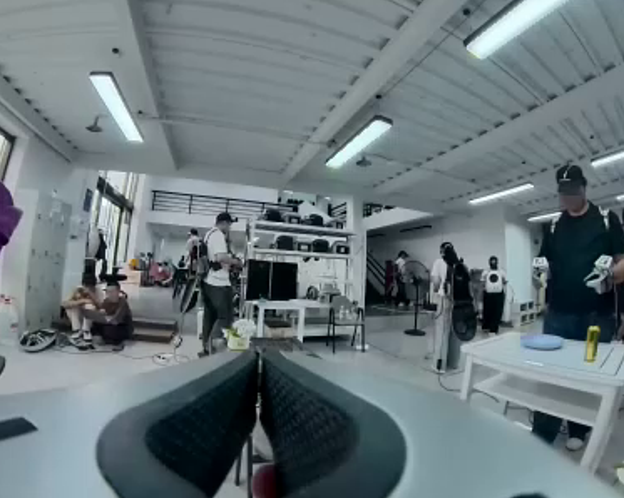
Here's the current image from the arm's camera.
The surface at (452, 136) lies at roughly 3.04 m from the camera.
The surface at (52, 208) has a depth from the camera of 2.31 m.
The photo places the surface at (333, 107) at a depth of 2.58 m.
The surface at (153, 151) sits 3.44 m from the camera.
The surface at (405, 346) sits 4.08 m from the camera.
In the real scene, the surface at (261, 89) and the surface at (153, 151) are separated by 2.45 m, point to point.
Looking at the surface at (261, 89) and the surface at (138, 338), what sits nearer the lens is the surface at (261, 89).
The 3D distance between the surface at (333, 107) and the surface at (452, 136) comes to 1.69 m.
